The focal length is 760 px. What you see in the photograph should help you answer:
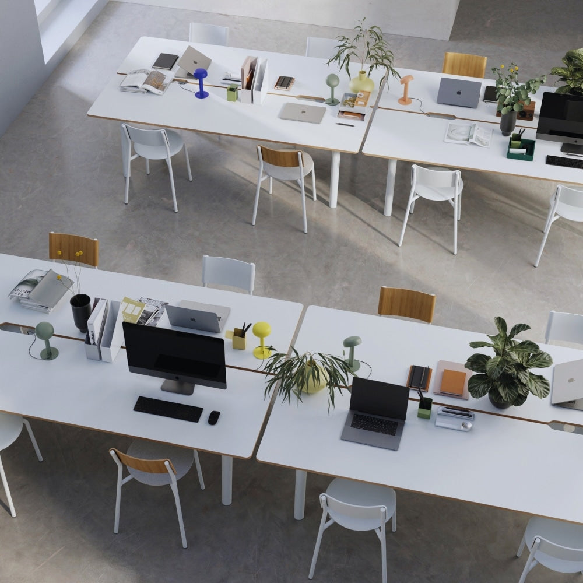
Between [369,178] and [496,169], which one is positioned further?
[369,178]

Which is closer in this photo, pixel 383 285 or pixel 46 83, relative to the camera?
pixel 383 285

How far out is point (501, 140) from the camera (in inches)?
250

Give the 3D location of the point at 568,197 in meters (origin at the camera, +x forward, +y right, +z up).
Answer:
(5.95, 2.17, 0.73)

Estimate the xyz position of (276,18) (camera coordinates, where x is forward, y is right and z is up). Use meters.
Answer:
(9.53, -0.19, 3.42)

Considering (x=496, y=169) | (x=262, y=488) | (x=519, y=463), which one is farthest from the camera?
(x=496, y=169)

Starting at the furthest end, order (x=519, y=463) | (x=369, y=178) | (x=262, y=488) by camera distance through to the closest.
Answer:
1. (x=369, y=178)
2. (x=262, y=488)
3. (x=519, y=463)

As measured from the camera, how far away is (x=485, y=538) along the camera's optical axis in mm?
4559

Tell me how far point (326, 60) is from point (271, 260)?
2.20 meters

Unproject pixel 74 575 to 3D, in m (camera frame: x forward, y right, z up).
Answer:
(4.35, -1.24, -1.62)

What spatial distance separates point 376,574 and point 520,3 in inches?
331

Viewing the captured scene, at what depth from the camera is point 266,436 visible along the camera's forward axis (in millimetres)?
4160

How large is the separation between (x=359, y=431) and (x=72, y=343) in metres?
1.86

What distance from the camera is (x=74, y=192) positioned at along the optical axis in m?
7.00

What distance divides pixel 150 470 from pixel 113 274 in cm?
157

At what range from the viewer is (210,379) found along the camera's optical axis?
4.34 meters

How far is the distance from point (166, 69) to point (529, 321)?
3925 mm

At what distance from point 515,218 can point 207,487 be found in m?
3.72

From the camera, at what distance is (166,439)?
4.16 meters

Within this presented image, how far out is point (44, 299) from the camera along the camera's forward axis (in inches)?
190

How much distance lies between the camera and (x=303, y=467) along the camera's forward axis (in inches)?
158

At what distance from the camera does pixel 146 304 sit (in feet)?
16.0

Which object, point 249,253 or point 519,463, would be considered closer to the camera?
point 519,463
